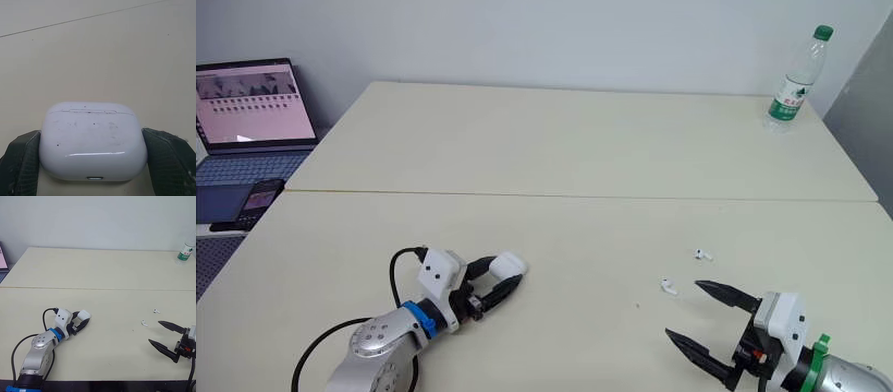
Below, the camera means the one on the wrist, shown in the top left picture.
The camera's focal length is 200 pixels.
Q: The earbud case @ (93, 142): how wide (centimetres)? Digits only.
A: 4.8
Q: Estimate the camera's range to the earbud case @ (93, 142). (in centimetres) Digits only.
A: 8.6
